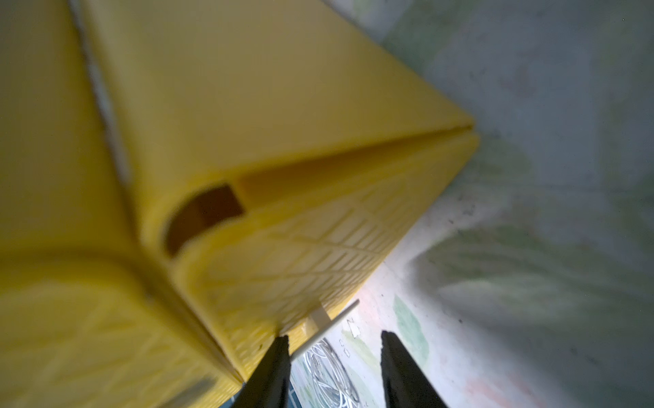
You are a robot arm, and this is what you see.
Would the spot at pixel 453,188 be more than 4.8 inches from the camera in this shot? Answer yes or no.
no
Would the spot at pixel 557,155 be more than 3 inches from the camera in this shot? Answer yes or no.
no
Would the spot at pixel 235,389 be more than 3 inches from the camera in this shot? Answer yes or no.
yes
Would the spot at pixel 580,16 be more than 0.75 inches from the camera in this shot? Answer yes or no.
yes
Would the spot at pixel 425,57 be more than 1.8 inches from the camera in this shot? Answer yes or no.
yes
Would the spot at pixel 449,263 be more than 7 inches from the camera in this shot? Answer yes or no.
no
